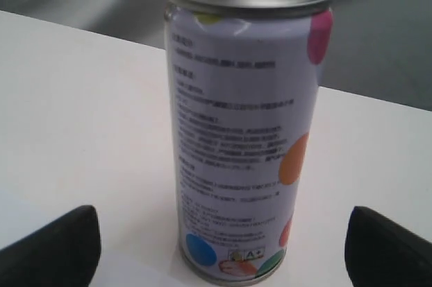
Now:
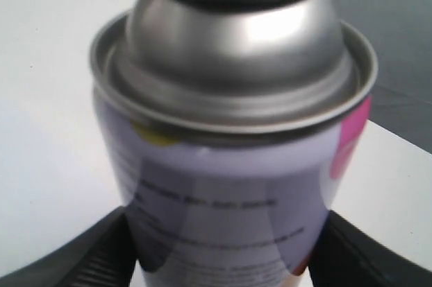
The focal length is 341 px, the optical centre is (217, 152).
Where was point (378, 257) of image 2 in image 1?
on the gripper
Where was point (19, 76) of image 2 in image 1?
out of view
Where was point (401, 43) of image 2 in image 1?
[418, 55]
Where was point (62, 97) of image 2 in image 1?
[7, 128]
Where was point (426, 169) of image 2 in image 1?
out of view
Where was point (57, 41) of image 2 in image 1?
[15, 81]
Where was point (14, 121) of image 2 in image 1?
out of view
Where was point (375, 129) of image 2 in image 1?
[431, 118]
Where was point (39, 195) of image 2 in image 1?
out of view
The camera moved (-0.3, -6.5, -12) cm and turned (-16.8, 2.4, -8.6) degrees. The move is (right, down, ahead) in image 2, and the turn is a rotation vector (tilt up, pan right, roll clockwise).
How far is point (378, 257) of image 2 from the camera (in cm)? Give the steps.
In image 1: it moves with the camera, so can't triangulate
Estimated depth ≈ 8.8 cm
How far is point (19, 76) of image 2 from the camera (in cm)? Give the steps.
In image 1: out of view, so can't triangulate
Estimated depth ≈ 38.0 cm
